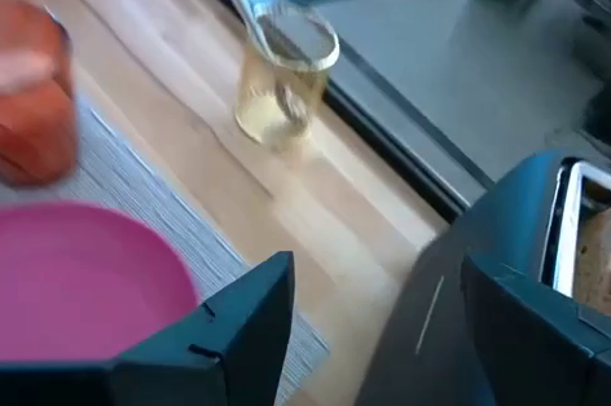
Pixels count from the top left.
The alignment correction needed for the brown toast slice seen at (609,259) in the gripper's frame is 120 mm right and 42 mm down.
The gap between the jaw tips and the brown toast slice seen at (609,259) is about 155 mm.
